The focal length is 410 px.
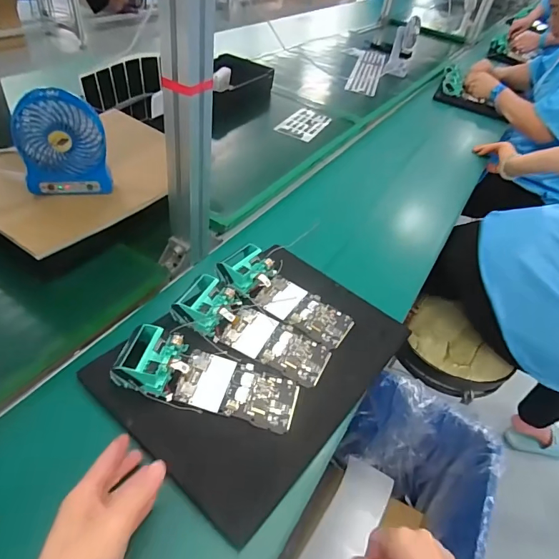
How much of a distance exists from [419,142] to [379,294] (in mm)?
596

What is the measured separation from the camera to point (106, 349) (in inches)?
19.13

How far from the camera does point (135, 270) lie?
0.558 m

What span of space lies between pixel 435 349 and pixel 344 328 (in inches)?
16.89

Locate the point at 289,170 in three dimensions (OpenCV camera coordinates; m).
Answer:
(0.019, -0.217, 0.811)

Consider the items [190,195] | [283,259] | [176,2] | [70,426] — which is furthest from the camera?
[283,259]

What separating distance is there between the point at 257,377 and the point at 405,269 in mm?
336

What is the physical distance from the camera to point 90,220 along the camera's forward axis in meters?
0.546

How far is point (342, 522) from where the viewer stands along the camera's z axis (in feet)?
2.352

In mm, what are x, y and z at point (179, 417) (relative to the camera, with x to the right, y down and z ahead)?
(-104, 144, 423)

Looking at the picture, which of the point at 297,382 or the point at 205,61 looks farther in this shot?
the point at 297,382

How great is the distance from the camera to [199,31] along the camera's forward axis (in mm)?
399

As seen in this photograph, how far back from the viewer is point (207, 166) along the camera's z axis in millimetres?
518

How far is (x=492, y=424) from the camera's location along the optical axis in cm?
129.5

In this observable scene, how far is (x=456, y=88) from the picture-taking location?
1.267 meters

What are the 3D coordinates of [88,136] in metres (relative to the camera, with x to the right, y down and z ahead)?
(-0.241, -0.180, 0.515)

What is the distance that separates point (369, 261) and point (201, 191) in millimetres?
302

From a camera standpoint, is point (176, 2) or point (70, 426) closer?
point (176, 2)

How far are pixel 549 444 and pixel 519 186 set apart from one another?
81.0 cm

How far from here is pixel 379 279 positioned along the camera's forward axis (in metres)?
0.644

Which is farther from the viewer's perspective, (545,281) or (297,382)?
(545,281)

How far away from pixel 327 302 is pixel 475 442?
0.339 metres

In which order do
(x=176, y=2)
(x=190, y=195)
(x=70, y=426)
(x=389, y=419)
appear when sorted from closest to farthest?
(x=176, y=2)
(x=70, y=426)
(x=190, y=195)
(x=389, y=419)
